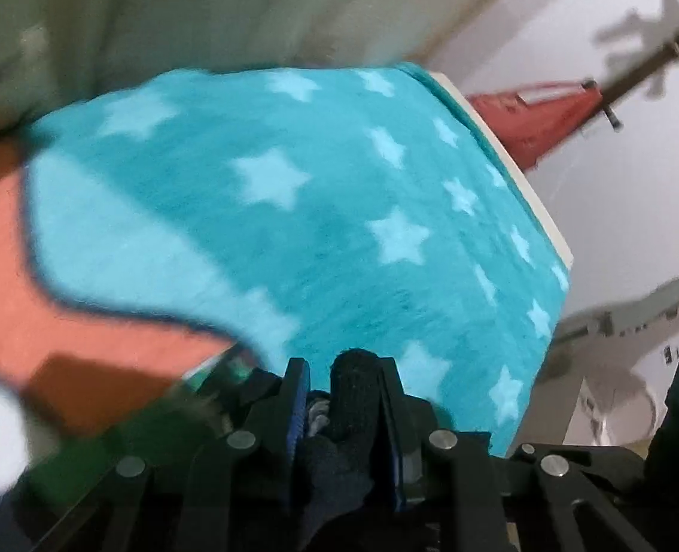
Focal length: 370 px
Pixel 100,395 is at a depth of 5.9 in.
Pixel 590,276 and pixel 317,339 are 38.5 in apart.
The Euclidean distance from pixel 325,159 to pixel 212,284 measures 5.7 in.
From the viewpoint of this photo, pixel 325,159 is 11.5 in away.
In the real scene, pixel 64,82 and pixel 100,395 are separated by 8.4 in, point to point.
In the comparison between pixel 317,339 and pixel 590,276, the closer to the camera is pixel 317,339.
